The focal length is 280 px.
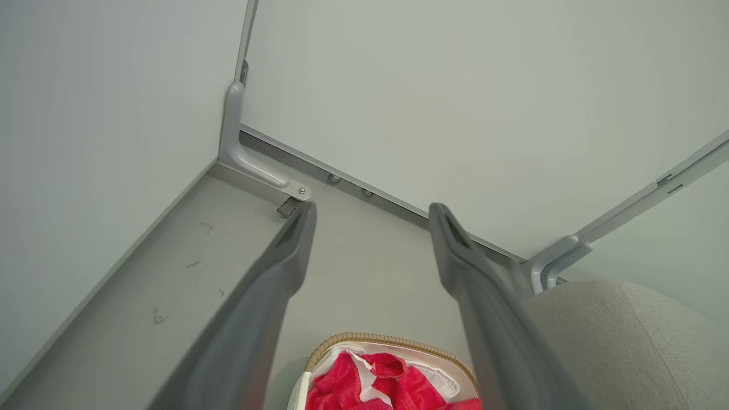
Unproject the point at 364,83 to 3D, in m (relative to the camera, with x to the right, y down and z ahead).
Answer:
(-0.001, -0.232, 0.572)

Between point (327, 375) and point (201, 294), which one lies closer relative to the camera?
point (327, 375)

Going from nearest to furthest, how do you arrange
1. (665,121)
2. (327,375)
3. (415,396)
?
(327,375) → (415,396) → (665,121)

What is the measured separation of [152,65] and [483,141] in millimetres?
598

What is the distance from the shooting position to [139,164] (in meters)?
0.330

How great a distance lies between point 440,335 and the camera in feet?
2.109

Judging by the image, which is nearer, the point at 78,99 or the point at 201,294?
the point at 78,99

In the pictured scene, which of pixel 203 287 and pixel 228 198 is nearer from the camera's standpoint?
pixel 203 287

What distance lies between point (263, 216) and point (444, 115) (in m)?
0.458

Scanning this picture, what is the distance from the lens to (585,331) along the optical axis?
492 mm

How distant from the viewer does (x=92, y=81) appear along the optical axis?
0.216 metres

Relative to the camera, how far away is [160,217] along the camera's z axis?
1.467ft

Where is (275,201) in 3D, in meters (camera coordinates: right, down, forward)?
(-0.214, 0.013, 0.665)

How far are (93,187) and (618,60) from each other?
805 mm

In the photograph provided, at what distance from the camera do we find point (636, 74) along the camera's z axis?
0.498 metres

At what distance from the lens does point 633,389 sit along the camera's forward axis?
399mm

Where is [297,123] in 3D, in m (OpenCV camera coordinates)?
(-0.160, -0.170, 0.652)

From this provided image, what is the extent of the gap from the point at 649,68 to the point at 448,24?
0.385 meters

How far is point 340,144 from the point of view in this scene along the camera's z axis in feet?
2.218

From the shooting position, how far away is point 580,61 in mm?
496

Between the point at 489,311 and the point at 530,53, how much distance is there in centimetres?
58.5

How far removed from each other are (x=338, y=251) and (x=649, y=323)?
597 mm

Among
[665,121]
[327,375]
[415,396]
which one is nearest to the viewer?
[327,375]
